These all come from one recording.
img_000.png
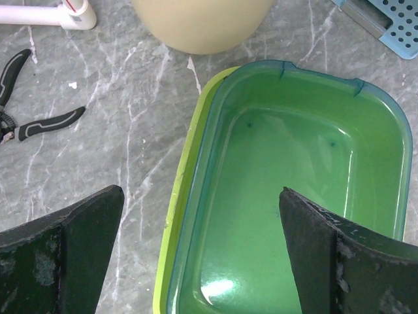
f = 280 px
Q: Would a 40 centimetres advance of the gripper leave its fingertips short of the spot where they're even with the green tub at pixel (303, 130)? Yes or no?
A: No
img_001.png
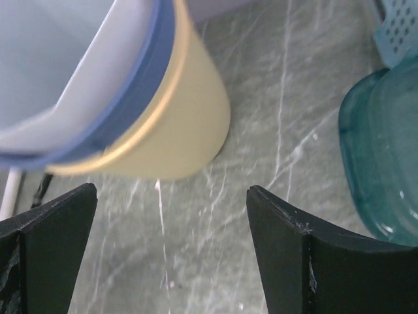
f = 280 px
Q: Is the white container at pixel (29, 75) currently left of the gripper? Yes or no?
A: Yes
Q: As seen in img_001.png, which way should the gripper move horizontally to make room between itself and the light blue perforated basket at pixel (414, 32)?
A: Left
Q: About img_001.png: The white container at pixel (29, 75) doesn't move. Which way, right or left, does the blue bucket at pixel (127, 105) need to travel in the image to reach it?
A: Left
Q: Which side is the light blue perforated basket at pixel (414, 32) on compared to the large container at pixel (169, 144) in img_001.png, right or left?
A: Right
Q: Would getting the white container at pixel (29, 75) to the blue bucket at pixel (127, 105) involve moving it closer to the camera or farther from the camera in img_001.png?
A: Closer
